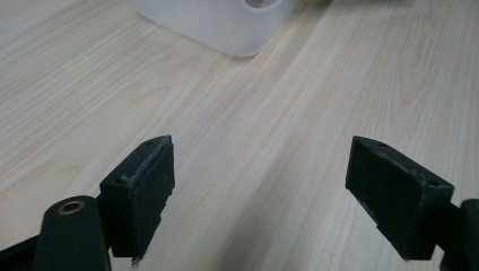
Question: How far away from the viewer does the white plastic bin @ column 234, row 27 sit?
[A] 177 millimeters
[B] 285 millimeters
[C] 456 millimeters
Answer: [A] 177 millimeters

